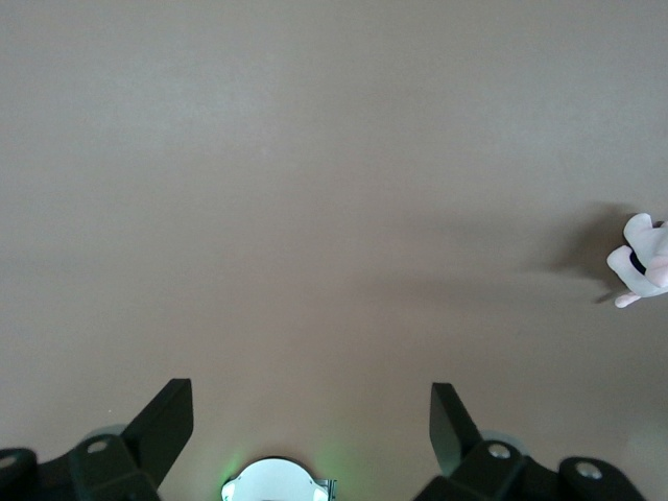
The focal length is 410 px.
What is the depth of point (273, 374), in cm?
65.4
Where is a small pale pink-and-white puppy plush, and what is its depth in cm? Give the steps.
Location: (642, 261)
Edge pixels: (637, 214), (637, 300)
Apparent size = 300 - 214 = 86 px
True size ≈ 12.6 cm
Depth = focal length * true size / apparent size = 410 * 12.6 / 86 = 60.1 cm
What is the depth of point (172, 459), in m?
0.134
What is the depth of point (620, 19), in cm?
53.5
